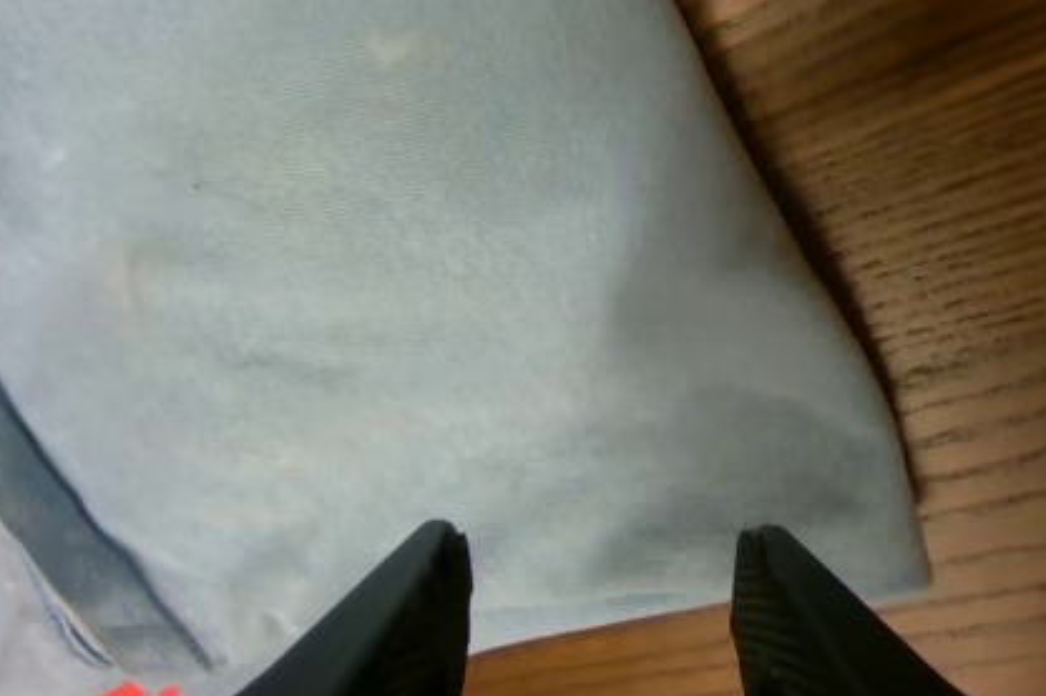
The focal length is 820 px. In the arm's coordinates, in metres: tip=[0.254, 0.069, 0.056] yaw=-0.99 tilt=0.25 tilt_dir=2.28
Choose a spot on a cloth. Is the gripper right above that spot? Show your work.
Cloth: at (300, 262)
Spot straight below the gripper: (687, 303)
Gap right in the picture ≈ -0.083 m
Gap up in the picture ≈ -0.002 m
Picture right, in the arm's axes = (cos(yaw), sin(yaw)) = (cos(-0.99), sin(-0.99)) = (0.549, -0.836)
Picture up, in the arm's axes = (-sin(yaw), cos(yaw)) = (0.836, 0.549)
Move = gap right · picture right + gap up · picture up = -0.083 · (0.549, -0.836) + (-0.002) · (0.836, 0.549) = (-0.047, 0.068) m
Goal = tip + move = (0.254, 0.069) + (-0.047, 0.068) = (0.207, 0.137) m
Length of the move = √((-0.047)² + 0.068²) = 0.083 m
Lined up (within 0.02 m)? 0.083 ≥ 0.02, so no
